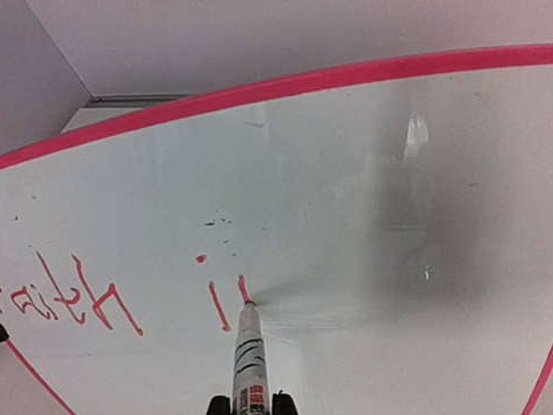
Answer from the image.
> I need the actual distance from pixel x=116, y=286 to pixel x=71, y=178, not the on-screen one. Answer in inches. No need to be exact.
approx 2 in
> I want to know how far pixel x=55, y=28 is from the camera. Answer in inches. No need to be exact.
About 23 in.
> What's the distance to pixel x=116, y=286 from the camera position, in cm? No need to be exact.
Depth: 17 cm.
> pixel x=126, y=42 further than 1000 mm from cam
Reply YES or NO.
NO
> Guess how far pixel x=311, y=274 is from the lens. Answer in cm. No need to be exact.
It's about 15 cm away.
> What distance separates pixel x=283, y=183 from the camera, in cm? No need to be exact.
Somewhere near 13 cm.
